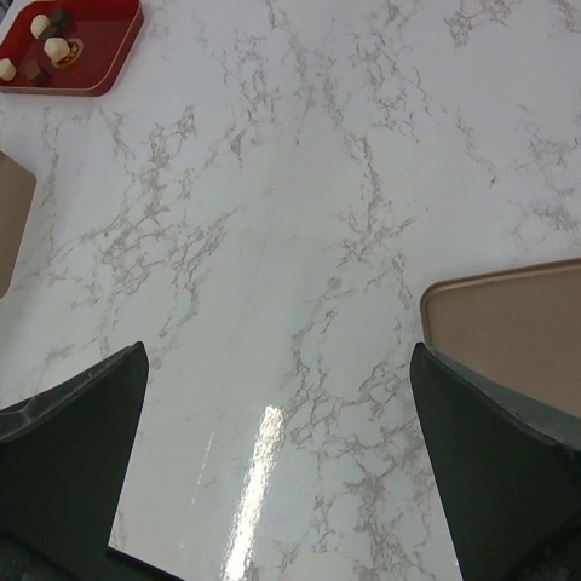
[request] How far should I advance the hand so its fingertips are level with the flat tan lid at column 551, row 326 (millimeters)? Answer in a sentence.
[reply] The approach depth from the fingertips to the flat tan lid at column 551, row 326 is about 141 mm.
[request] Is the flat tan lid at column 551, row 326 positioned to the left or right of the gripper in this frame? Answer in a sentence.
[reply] The lateral correction needed for the flat tan lid at column 551, row 326 is to the right.
